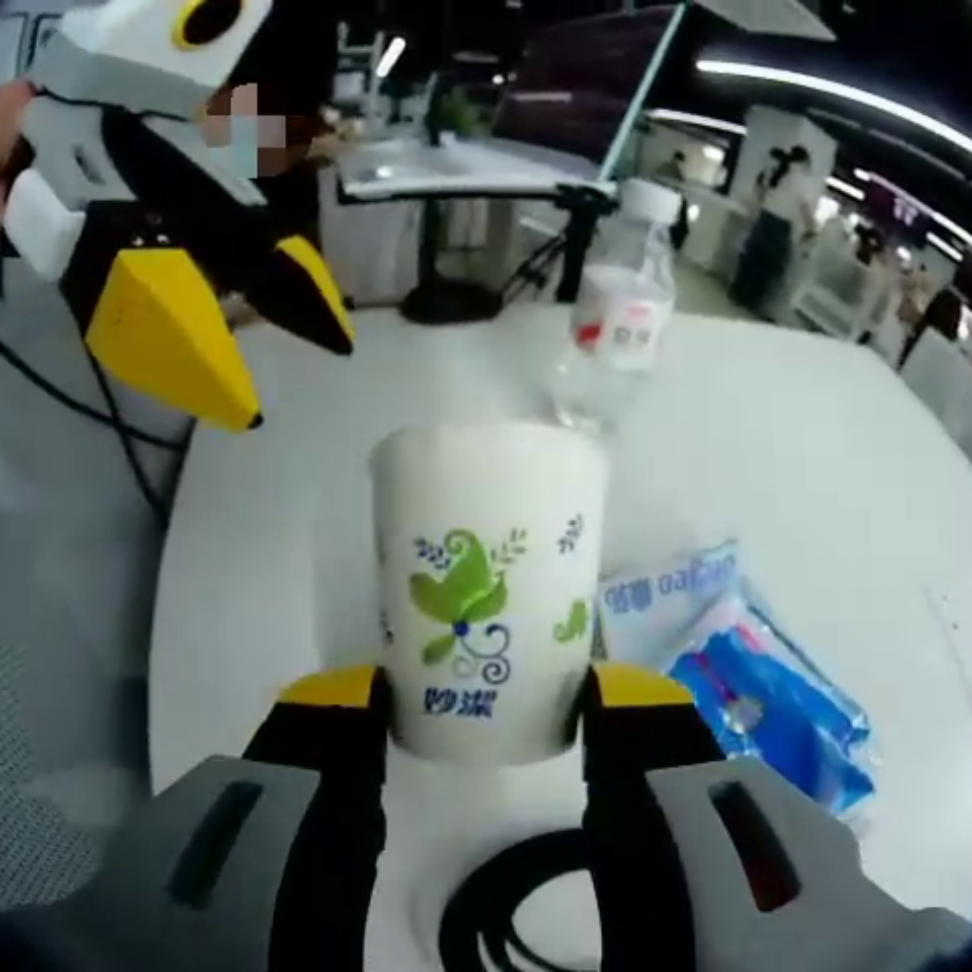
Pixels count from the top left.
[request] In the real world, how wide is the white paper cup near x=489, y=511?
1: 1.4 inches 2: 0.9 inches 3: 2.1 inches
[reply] 3
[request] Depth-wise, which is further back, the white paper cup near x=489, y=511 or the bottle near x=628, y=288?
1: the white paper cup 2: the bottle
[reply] 2
